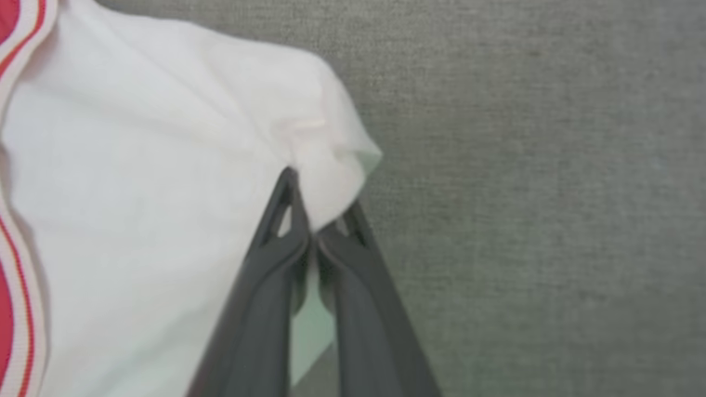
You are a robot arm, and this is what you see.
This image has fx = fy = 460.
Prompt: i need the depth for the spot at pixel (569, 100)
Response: 13.4 cm.

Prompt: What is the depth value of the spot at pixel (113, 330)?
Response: 12.6 cm.

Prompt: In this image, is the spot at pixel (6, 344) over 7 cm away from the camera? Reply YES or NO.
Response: YES.

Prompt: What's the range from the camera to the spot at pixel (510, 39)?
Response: 13.4 cm.

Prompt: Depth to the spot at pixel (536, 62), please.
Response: 13.4 cm.

